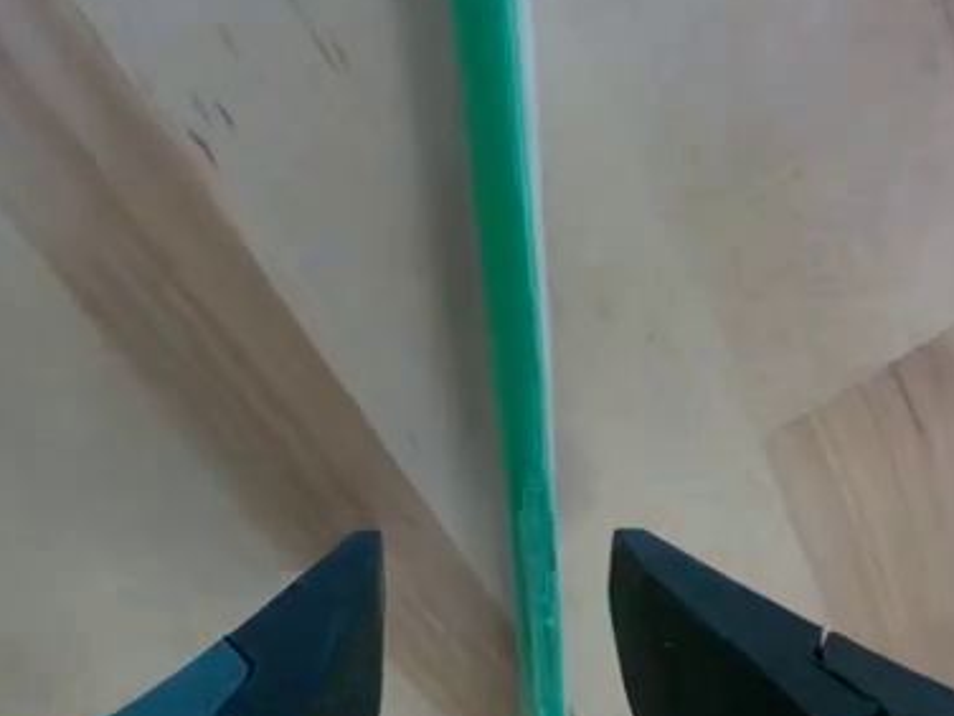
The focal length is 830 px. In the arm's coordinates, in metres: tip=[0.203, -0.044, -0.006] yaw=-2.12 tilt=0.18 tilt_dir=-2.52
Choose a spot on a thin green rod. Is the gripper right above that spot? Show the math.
Thin green rod: pixel (513, 417)
Going straight down, the gripper lands at: (501, 539)
Offset right in the picture ~ 0.001 m
Offset up in the picture ~ 0.019 m
Picture right, in the arm's axes = (cos(yaw), sin(yaw)) = (cos(-2.12), sin(-2.12)) = (-0.522, -0.853)
Picture up, in the arm's axes = (-sin(yaw), cos(yaw)) = (0.853, -0.522)
Move = offset right * picture right + offset up * picture up = 0.001 * (-0.522, -0.853) + 0.019 * (0.853, -0.522) = (0.016, -0.011) m
Goal = tip + move = (0.203, -0.044) + (0.016, -0.011) = (0.219, -0.055) m
Distance to move = sqrt(0.016**2 + (-0.011)**2) = 0.019 m
Lined up (within 0.02 m)? 0.019 < 0.02, so yes
